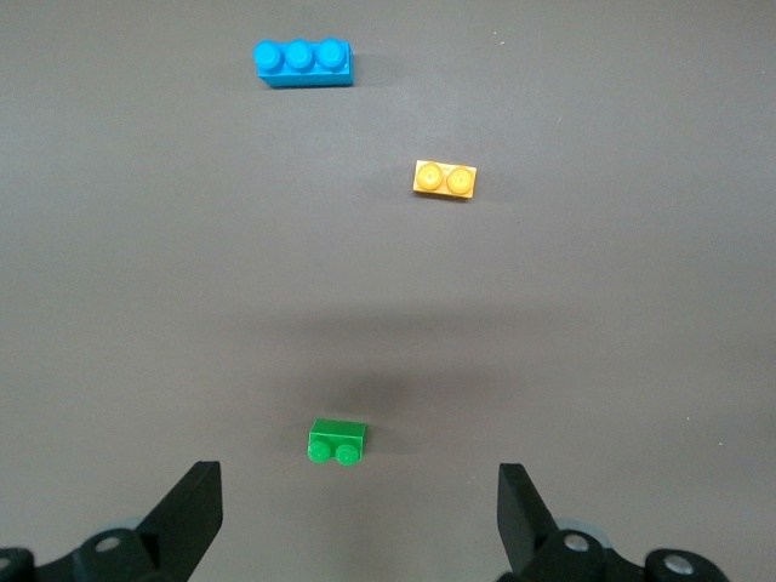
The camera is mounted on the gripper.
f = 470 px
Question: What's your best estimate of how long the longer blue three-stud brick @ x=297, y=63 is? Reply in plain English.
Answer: Along its longest axis, the longer blue three-stud brick @ x=297, y=63 measures 9.5 cm.

